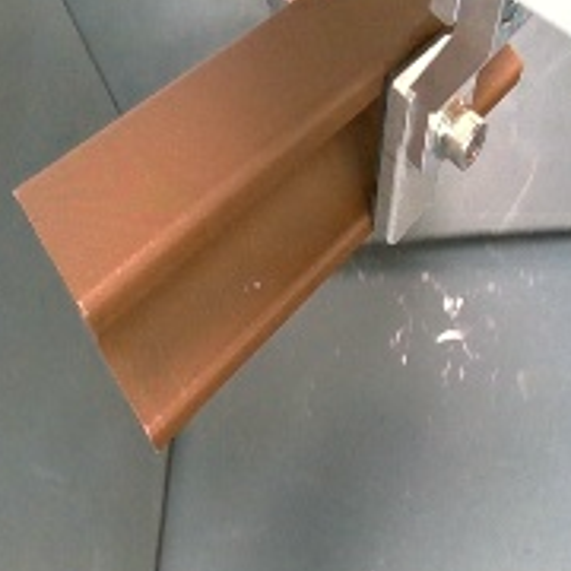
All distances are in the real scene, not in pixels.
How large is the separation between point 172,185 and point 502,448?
0.175 meters

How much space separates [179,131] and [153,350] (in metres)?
0.039

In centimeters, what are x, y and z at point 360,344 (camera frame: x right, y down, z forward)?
(3.7, 2.2, 24.3)

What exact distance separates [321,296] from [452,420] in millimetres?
79

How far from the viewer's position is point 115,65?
0.258 meters

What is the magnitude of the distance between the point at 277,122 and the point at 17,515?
130mm

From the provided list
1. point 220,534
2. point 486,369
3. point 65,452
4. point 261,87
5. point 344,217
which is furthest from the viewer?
point 486,369

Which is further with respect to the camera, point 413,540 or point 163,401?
point 413,540

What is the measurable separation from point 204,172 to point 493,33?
0.228 ft

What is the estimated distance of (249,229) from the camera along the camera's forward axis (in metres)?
0.125

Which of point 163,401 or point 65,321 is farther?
point 65,321

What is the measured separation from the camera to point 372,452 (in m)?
0.217

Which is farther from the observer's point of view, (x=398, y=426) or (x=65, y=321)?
(x=398, y=426)

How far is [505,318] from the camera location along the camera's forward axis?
244 mm

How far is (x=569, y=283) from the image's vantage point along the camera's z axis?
0.251 metres

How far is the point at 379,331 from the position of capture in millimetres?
245

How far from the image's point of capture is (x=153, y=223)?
0.102 metres

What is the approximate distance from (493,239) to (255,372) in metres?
0.141

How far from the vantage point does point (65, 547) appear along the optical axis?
17.5cm

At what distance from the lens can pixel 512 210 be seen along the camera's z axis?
0.834 feet

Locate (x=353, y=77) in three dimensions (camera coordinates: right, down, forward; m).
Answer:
(0.016, -0.038, 0.118)

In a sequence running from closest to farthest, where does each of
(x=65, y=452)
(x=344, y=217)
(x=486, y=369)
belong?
(x=344, y=217) → (x=65, y=452) → (x=486, y=369)

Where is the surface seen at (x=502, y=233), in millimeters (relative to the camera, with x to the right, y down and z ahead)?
(117, -21, 258)
